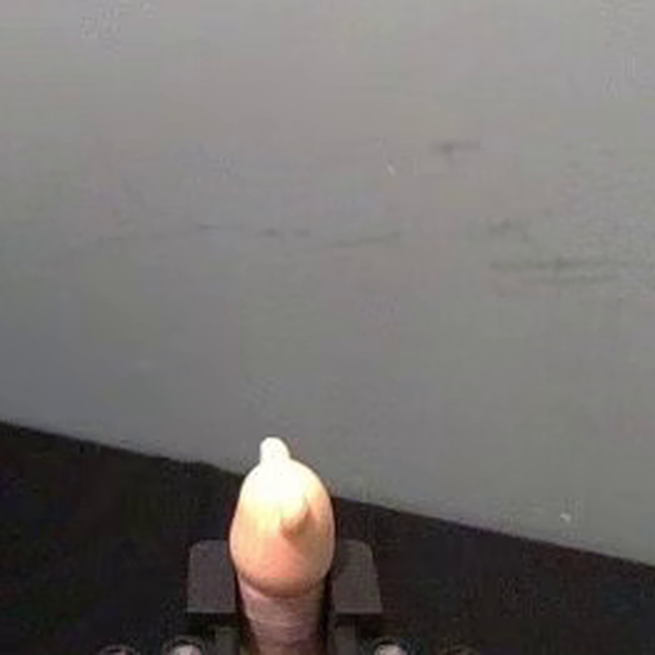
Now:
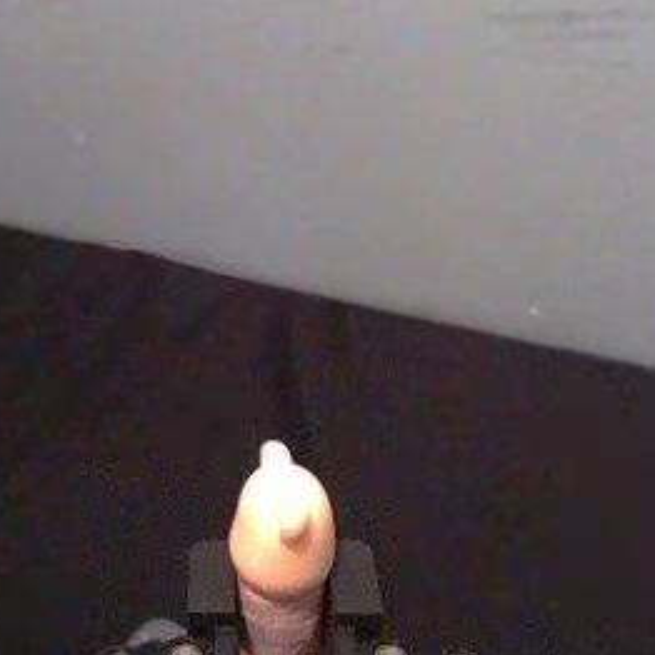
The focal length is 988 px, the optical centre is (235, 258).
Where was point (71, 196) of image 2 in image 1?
[134, 411]
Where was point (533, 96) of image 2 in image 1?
[540, 329]
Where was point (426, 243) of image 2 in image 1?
[460, 455]
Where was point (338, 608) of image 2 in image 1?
on the gripper
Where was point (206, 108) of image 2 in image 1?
[252, 337]
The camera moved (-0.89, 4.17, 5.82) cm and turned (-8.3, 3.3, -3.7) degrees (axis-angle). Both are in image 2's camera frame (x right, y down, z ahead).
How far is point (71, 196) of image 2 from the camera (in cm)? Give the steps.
Same point in image 1: (134, 411)
Lens distortion: small
Without the rotation = (134, 411) rotated by (8.3, -3.3, 3.7) degrees = (72, 259)
Shift in y = 259 − 196 = 63 px
Pixels from centre = 259 − 258 = 1 px
Depth = (focal length × move down − pixels from centre × move ahead) ÷ shift = (988 × 4.17 − 1 × 5.82) ÷ 63 = (4119.96 − 5.82) ÷ 63 = 4114.14 ÷ 63 = 65.3 cm
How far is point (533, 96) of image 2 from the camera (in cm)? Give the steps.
Same point in image 1: (540, 329)
Lens distortion: small
Without the rotation = (540, 329) rotated by (8.3, -3.3, 3.7) degrees = (478, 203)
Shift in y = 203 − 96 = 107 px
Pixels from centre = 203 − 258 = -55 px
Depth = (focal length × move down − pixels from centre × move ahead) ÷ shift = (988 × 4.17 − (-55) × 5.82) ÷ 107 = (4119.96 − (-320.1)) ÷ 107 = 4440.06 ÷ 107 = 41.5 cm
